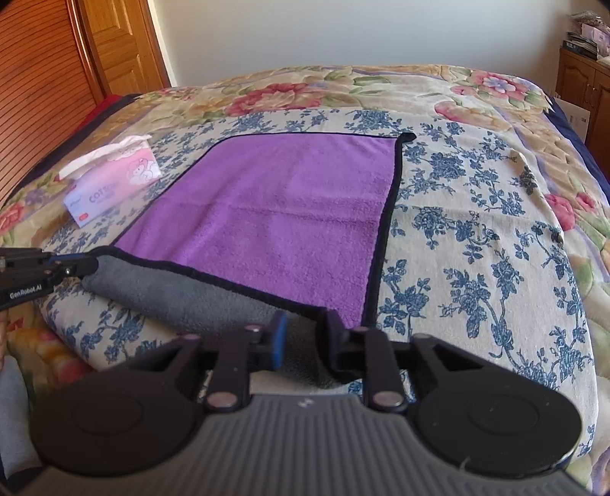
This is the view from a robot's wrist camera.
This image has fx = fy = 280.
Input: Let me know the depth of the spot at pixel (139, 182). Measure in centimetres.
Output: 33.4
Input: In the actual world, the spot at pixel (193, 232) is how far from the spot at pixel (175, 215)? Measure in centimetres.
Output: 4.7
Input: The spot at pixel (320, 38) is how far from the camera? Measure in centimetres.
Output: 119.5
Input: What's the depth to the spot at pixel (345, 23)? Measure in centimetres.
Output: 109.6
